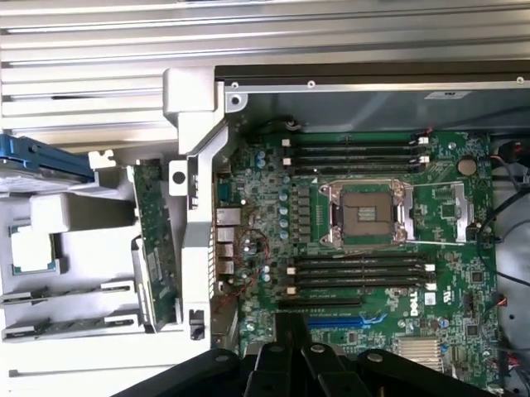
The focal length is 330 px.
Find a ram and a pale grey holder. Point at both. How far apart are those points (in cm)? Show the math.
Ram: pixel (156, 248), depth ≈ 31.1 cm
Pale grey holder: pixel (50, 215), depth ≈ 23.3 cm
Difference across the image ≈ 6.2 cm
Depth difference = 31.1 - 23.3 = 7.8 cm
Straight-line distance = sqrt(difference across the image^2 + depth difference^2) = sqrt(6.2^2 + 7.8^2) = 10.0 cm
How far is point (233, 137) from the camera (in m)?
0.283
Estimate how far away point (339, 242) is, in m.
0.356
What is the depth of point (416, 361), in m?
0.347
